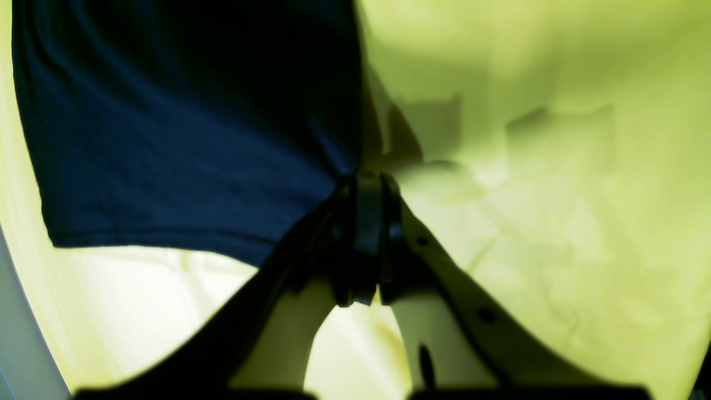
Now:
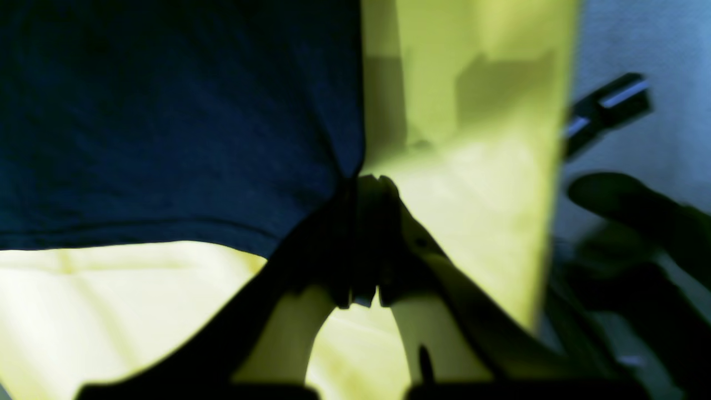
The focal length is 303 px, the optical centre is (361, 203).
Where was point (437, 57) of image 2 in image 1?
[609, 95]
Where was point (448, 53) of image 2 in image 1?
[624, 91]
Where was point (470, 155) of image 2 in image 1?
[632, 203]
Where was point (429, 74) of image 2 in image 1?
[596, 112]
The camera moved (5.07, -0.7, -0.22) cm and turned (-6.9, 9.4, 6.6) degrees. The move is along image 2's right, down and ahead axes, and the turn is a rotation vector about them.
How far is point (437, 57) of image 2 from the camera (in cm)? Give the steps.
Same point in image 1: (609, 95)
Lens distortion: small
Corrected for the turn = (609, 95) rotated by (6.9, -9.4, -6.6) degrees = (531, 42)
Disparity in x = 531 - 437 = 94 px
Pixels from centre = 531 - 361 = 170 px
Depth = (focal length * move right - pixels from centre * move ahead) / disparity = (303 * 5.07 - 170 * (-0.22)) / 94 = (1536.21 - (-37.4)) / 94 = 1573.61 / 94 = 16.7 cm
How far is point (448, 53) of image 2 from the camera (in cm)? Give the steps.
Same point in image 1: (624, 91)
Lens distortion: small
Corrected for the turn = (624, 91) rotated by (6.9, -9.4, -6.6) degrees = (543, 38)
Disparity in x = 543 - 448 = 95 px
Pixels from centre = 543 - 361 = 182 px
Depth = (focal length * move right - pixels from centre * move ahead) / disparity = (303 * 5.07 - 182 * (-0.22)) / 95 = (1536.21 - (-40.04)) / 95 = 1576.25 / 95 = 16.6 cm
